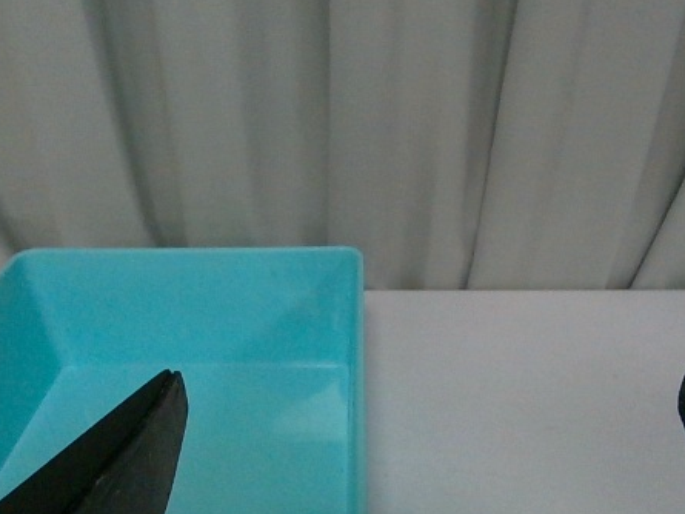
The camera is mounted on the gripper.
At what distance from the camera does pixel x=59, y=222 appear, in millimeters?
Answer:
It's roughly 517mm from the lens.
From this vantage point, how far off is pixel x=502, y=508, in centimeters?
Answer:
Approximately 37.4cm.
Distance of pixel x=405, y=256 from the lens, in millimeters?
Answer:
The depth is 546mm.
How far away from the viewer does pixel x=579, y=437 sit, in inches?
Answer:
Roughly 16.6in.
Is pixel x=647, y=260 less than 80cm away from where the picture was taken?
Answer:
yep
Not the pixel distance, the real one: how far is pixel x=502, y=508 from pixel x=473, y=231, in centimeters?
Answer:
They're about 23.8cm apart.
